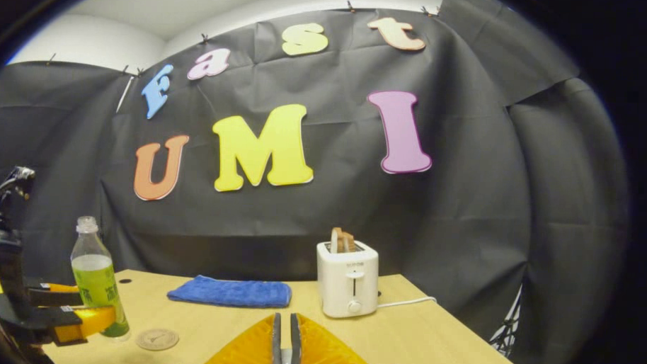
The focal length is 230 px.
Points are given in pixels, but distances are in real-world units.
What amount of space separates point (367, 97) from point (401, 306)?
2.387 ft

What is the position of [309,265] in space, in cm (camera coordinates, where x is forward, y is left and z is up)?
(71.9, 4.0, -30.7)

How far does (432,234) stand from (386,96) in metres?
0.524

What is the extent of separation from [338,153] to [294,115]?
0.224m

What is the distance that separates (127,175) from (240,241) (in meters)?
0.792

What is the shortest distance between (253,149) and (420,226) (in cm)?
63.3

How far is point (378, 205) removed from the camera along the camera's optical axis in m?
0.702

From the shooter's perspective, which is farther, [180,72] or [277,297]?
[180,72]

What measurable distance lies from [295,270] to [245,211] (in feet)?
0.937

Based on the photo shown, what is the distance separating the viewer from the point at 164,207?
807 millimetres

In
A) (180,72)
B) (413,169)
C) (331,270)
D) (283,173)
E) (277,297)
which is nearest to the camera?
(331,270)

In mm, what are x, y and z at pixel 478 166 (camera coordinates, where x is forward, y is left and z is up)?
(668, -528, 96)

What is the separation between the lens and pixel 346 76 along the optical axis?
805 mm

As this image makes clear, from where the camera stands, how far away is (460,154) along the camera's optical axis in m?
0.684

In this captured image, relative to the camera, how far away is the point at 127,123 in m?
0.998

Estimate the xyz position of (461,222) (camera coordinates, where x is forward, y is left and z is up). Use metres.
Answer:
(0.662, -0.462, -0.119)

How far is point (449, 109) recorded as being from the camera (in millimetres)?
709

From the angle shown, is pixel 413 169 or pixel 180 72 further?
pixel 180 72

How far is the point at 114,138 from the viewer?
979mm

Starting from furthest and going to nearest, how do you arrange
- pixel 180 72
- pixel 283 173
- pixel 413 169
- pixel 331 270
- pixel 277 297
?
pixel 180 72 → pixel 283 173 → pixel 413 169 → pixel 277 297 → pixel 331 270

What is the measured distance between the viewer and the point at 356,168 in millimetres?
717

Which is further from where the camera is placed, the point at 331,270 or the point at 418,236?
the point at 418,236

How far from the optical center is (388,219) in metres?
0.702
